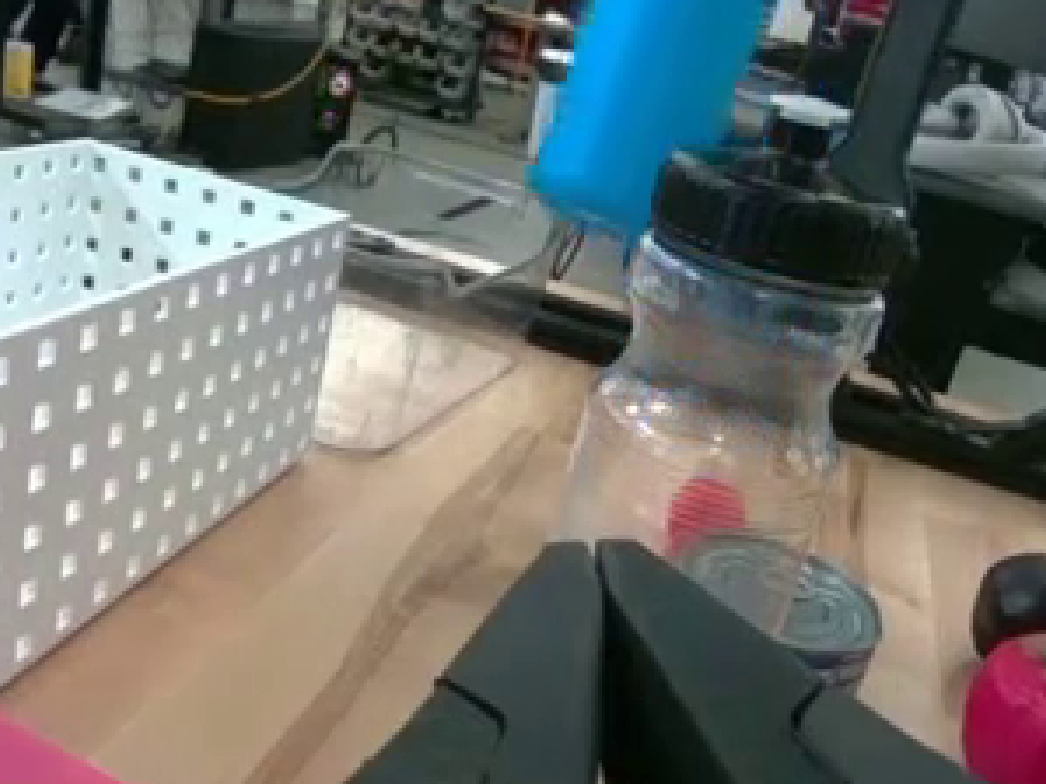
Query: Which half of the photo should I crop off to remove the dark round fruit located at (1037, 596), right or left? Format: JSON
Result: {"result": "right"}
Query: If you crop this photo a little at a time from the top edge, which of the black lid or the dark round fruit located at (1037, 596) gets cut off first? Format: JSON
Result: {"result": "the black lid"}
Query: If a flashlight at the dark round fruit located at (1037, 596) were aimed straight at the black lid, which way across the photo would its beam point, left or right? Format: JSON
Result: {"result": "left"}
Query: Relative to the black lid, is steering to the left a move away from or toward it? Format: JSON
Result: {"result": "away from"}
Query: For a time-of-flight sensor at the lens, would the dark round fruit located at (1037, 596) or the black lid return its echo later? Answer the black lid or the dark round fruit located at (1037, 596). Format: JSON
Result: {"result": "the dark round fruit"}
